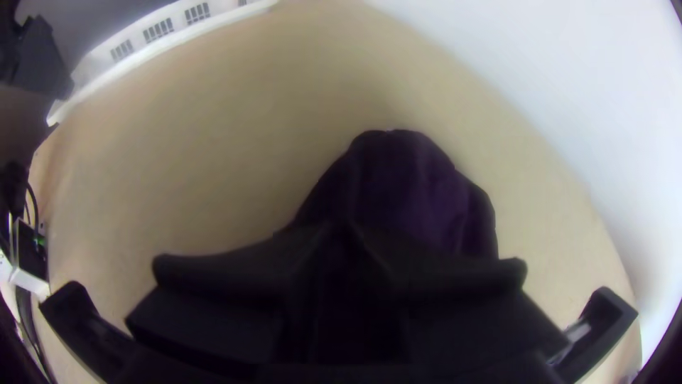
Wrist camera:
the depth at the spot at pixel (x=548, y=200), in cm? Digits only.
20.7
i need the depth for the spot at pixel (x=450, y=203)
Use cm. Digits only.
13.0
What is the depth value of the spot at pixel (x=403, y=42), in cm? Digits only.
34.8
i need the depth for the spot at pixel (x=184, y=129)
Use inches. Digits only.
8.4
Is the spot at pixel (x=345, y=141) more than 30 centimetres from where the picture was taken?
nope
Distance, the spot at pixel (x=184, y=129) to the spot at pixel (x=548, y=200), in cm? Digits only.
41.5
